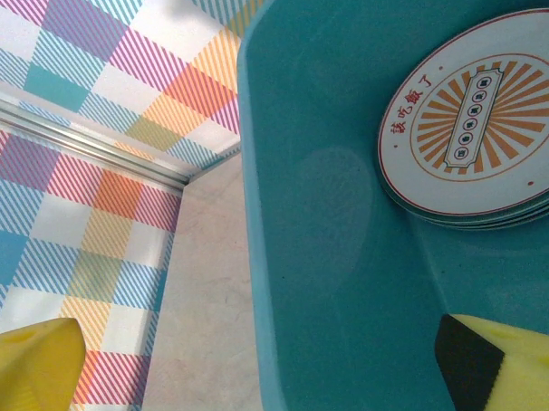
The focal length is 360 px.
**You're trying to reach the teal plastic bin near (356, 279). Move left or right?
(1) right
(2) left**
(1)

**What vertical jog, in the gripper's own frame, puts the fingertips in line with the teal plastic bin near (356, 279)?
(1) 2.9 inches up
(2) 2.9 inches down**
(2)

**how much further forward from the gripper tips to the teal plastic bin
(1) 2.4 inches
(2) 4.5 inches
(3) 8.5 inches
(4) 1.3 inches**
(2)

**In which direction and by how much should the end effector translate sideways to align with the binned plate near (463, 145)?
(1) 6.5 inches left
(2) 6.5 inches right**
(2)

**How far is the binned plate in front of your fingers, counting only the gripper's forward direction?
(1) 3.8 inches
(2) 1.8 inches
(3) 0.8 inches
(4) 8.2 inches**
(4)

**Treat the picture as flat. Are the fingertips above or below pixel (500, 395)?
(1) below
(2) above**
(2)

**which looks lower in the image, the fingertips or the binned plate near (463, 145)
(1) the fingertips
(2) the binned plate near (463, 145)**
(1)

